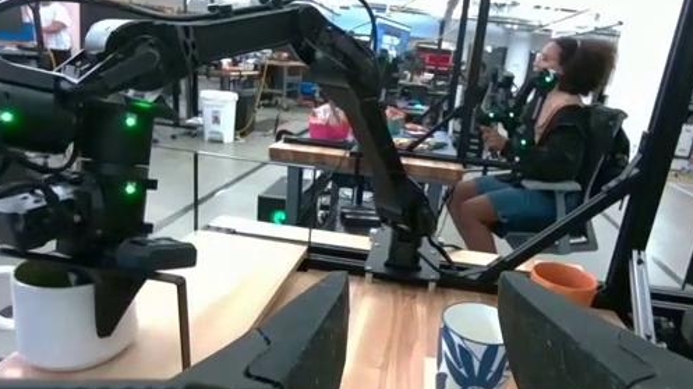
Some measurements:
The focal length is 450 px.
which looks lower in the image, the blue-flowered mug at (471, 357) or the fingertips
the blue-flowered mug at (471, 357)
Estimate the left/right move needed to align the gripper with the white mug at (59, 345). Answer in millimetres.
305 millimetres left
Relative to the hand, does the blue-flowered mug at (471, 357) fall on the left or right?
right
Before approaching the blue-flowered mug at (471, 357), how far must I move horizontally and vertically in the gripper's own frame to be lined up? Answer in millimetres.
70 millimetres right / 228 millimetres down
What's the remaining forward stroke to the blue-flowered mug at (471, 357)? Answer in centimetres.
27.1 centimetres
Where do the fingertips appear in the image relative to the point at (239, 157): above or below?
below
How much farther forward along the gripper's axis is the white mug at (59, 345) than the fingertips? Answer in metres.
0.236 metres
